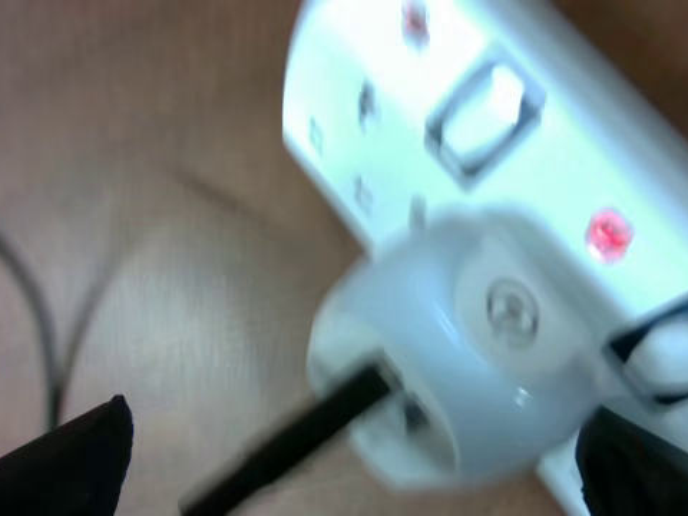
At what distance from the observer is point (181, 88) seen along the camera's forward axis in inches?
6.67

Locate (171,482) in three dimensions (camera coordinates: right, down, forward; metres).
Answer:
(-0.062, 0.081, 0.168)

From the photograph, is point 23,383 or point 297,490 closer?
point 297,490

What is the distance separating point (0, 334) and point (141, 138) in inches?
4.06

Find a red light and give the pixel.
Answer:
(607, 231)

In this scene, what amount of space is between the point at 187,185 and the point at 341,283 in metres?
0.068

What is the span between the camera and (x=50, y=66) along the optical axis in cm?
18.9

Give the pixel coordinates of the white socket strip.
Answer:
(532, 129)

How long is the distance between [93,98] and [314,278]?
0.115m

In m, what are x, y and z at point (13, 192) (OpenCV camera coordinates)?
(-0.136, -0.027, 0.194)

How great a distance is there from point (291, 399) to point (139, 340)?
63 mm

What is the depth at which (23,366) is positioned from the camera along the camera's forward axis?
0.190 meters

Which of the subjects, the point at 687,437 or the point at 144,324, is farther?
the point at 144,324

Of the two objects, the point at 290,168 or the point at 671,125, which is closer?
the point at 671,125

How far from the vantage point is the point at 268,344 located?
15.7 centimetres

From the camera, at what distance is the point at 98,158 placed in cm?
18.0

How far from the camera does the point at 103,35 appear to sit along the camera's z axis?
0.181 m

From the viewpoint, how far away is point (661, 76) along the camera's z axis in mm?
122

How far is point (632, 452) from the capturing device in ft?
0.250
